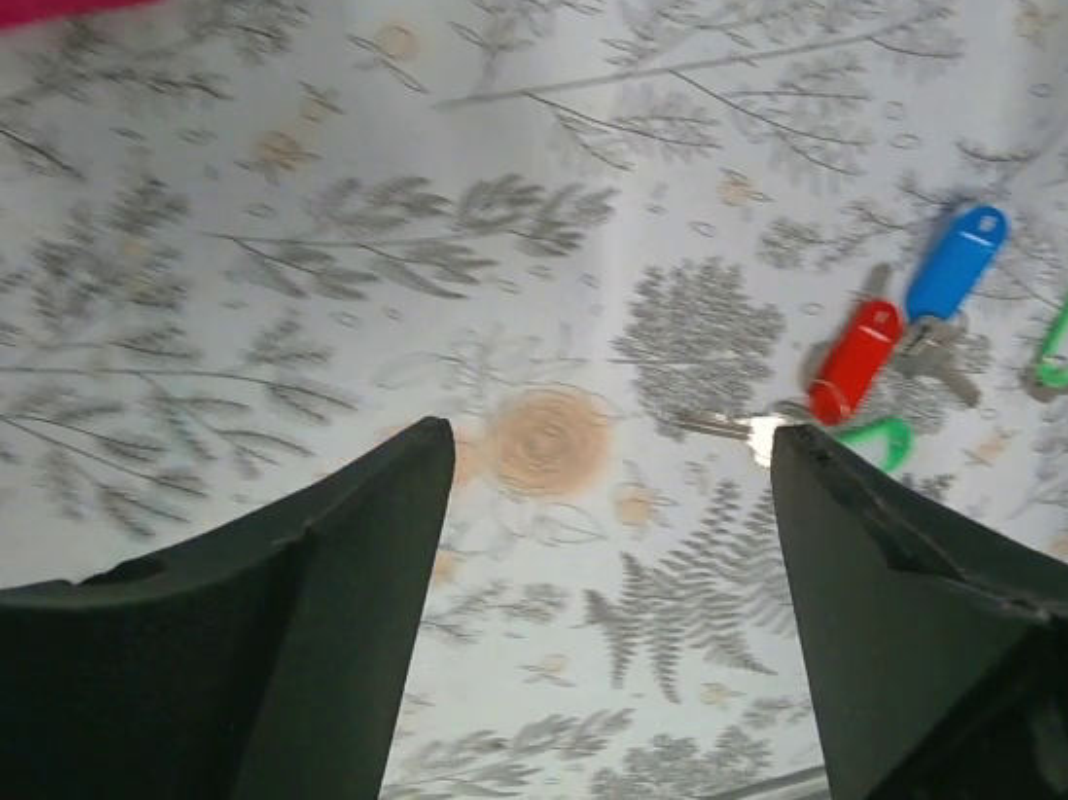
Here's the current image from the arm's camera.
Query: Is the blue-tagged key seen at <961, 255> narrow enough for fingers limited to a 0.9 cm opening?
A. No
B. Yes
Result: A
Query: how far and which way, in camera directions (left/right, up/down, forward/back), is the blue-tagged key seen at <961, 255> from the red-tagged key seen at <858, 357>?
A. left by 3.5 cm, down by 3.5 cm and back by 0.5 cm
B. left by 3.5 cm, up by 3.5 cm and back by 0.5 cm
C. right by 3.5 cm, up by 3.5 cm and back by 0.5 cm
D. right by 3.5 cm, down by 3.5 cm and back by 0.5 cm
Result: C
